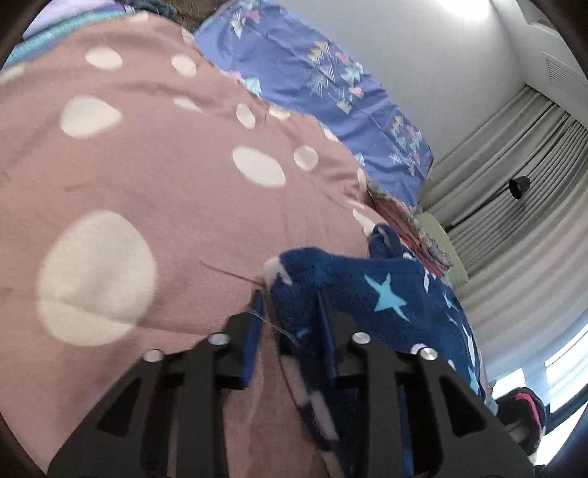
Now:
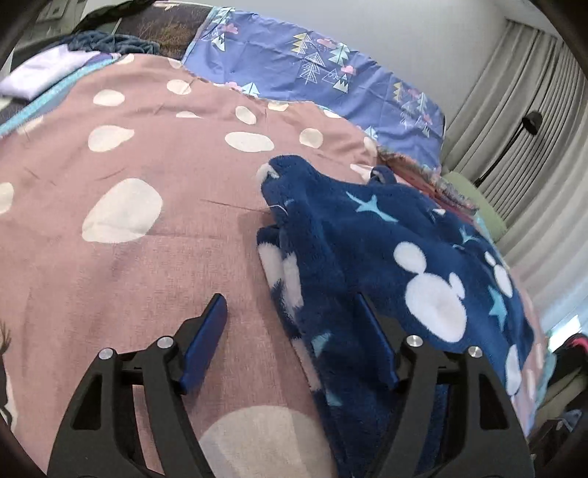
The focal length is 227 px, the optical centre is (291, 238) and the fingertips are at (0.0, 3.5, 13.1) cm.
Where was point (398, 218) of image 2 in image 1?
[406, 299]
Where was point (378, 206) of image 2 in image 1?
[391, 287]
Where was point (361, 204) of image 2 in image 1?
[379, 291]
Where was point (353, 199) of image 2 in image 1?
[371, 285]
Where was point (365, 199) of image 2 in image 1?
[380, 281]
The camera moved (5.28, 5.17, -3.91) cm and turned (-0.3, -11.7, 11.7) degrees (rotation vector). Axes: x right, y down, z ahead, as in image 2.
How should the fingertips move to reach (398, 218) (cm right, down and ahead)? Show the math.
In image 1: (406, 299)
Lens distortion: too large to triangulate
Estimated depth ≈ 19.4 cm
Right of the camera ≈ 10.0 cm
Down from the camera ≈ -1.9 cm
Offset = (right, down, depth) - fingertips = (10.0, -1.9, 19.4) - (0.0, 3.5, 13.1) = (10.0, -5.4, 6.3) cm
Between the fingers? no
